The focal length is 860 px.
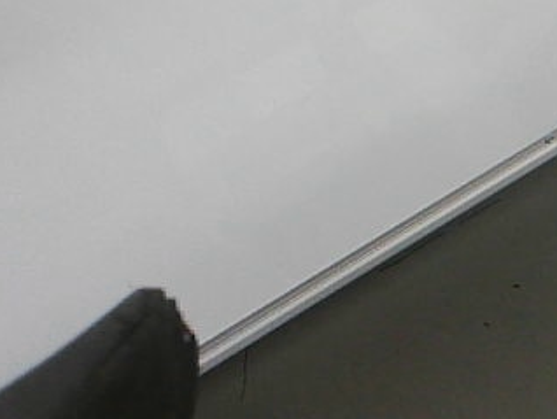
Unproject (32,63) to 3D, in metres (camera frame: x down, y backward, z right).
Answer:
(-0.060, -0.364, -0.099)

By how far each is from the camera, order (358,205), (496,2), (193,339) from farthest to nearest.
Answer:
(358,205) → (496,2) → (193,339)

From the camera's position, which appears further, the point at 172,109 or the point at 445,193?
the point at 445,193

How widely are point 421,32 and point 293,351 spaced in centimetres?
79.3

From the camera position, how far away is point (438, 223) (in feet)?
1.62

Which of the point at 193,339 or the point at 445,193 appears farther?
the point at 445,193

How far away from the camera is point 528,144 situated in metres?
0.49

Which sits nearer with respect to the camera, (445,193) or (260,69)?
(260,69)

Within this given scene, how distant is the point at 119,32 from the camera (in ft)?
1.21

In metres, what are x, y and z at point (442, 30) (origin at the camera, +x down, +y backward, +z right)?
(-0.091, -0.426, 0.083)

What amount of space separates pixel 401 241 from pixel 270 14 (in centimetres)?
16.4

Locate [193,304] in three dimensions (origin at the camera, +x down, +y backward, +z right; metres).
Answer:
(0.049, -0.463, -0.044)

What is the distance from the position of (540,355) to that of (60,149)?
0.87 m

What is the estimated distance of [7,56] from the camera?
0.36 meters

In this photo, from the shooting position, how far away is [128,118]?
39.2cm

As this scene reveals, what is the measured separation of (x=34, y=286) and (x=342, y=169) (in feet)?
0.52

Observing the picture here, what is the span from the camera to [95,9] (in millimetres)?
361

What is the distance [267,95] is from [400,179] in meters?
0.10

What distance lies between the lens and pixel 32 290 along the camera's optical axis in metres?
0.42

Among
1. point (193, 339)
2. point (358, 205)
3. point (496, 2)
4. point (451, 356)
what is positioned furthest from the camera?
point (451, 356)

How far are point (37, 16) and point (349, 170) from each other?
174 millimetres

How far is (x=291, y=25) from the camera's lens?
1.298ft

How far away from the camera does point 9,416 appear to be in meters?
0.09
